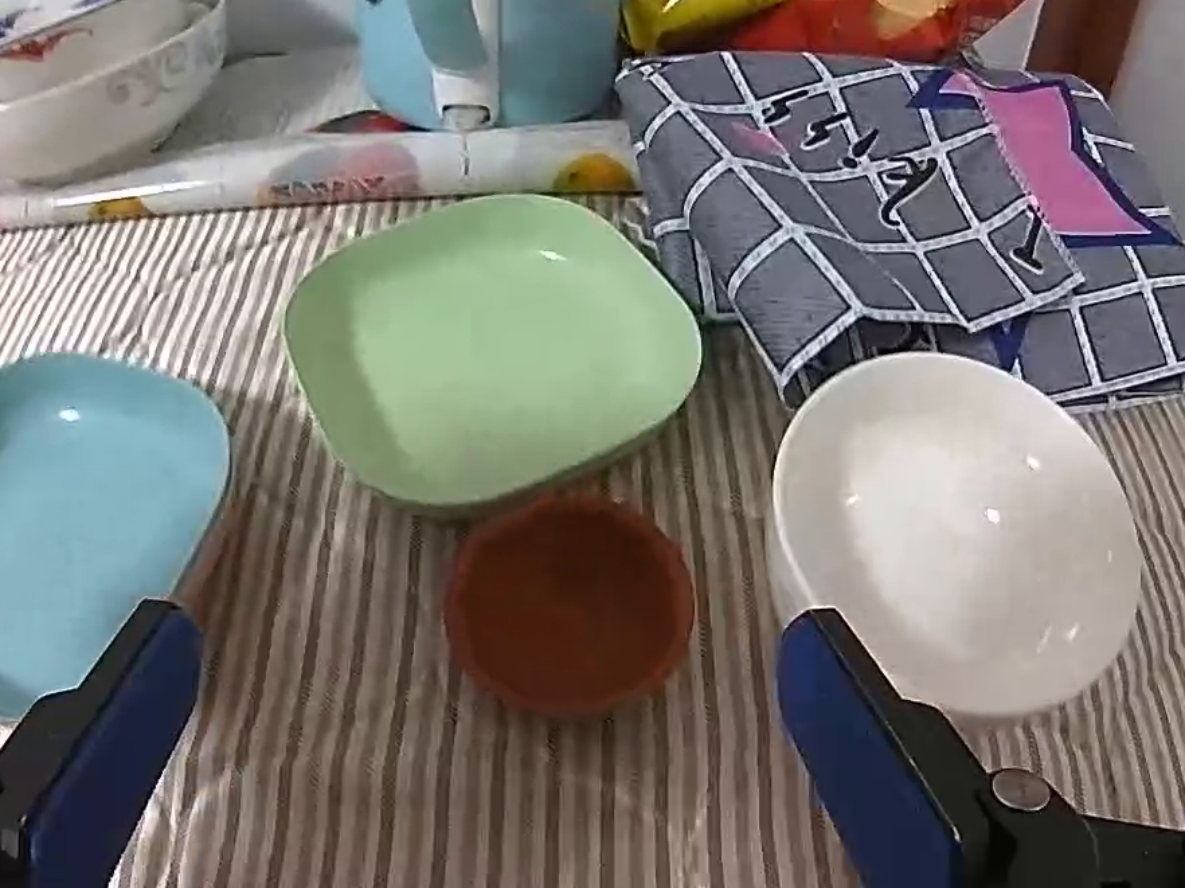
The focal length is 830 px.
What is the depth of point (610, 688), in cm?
21.4
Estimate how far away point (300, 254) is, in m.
0.377
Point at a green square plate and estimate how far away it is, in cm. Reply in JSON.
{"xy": [492, 351], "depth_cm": 33.1}
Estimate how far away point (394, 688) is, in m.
0.243
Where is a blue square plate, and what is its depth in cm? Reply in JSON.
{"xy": [42, 525], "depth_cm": 28.0}
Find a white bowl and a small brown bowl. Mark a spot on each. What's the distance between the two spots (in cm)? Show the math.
White bowl: pixel (955, 532), depth ≈ 23.5 cm
Small brown bowl: pixel (573, 606), depth ≈ 24.0 cm
Offset in the image plane ≈ 12.8 cm
Depth offset = 24.0 − 23.5 = 0.5 cm
Straight-line distance = √(offset in the image plane² + depth offset²) = √(12.8² + 0.5²) = 12.8 cm
